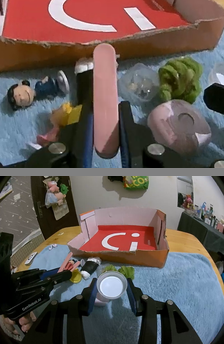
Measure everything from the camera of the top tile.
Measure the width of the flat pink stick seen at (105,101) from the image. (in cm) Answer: 1.3 cm
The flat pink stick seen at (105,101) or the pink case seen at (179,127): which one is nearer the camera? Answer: the flat pink stick
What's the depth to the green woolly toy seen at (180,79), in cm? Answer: 17.2 cm
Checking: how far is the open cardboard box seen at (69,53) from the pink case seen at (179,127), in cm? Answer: 10.8 cm
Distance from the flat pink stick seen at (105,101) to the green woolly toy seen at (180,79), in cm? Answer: 8.8 cm
